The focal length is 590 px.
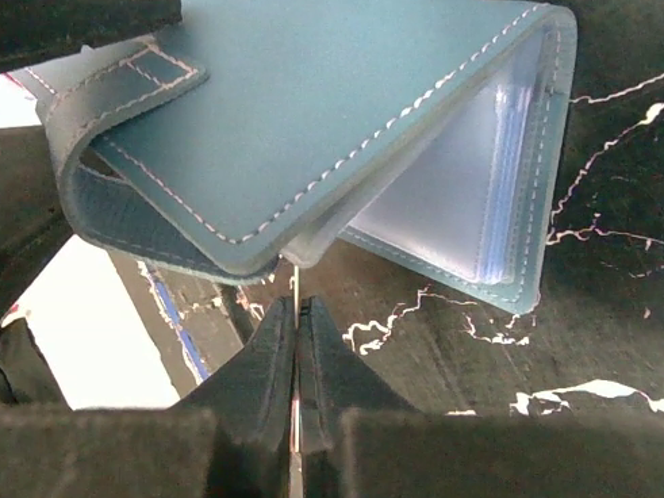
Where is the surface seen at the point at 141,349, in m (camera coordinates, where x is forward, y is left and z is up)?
(0.422, 0.139, -0.073)

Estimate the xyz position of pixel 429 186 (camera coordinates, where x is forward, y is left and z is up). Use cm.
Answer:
(15.5, -2.5, 1.7)

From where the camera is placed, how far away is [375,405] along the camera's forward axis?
8.2 centimetres

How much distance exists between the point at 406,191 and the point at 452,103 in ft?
0.200

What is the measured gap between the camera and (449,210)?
153mm

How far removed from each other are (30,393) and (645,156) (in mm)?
990

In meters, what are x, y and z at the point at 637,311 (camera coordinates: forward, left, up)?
(0.133, -0.068, -0.014)

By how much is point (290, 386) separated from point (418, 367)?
0.381 ft

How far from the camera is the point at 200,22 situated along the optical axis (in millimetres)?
127

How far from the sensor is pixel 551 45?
0.390 ft

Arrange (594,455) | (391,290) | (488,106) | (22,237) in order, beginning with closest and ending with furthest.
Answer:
(594,455), (22,237), (488,106), (391,290)

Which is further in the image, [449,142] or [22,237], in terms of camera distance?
[449,142]

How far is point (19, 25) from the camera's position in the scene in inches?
3.26

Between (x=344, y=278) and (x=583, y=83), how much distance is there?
0.108 meters

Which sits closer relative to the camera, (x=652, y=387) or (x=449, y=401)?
(x=652, y=387)

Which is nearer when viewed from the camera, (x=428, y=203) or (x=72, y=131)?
(x=72, y=131)

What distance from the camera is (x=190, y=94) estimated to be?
4.21 inches

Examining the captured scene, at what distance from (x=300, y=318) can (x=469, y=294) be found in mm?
61

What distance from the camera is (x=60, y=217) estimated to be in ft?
0.360

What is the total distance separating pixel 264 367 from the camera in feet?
0.313

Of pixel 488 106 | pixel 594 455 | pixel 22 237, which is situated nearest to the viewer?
pixel 594 455

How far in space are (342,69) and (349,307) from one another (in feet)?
0.390

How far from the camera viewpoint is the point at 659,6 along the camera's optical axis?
106mm
